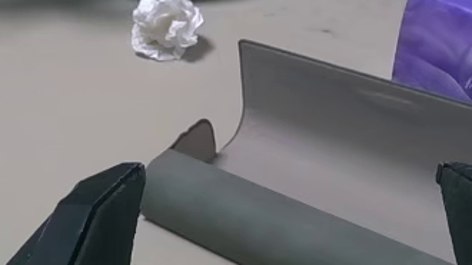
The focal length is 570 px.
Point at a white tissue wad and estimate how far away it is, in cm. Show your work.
Pixel: (165, 25)
Endpoints: (133, 17), (197, 35)
Size in pixels = √((197 − 133)² + (35 − 17)²) = 66 px
Real size ≈ 4.2 cm
Depth = focal length × real size ÷ size in pixels = 570 × 4.2 ÷ 66 = 36.3 cm
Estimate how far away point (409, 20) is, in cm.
30.8
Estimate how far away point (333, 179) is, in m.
0.27
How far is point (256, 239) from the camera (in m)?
0.21
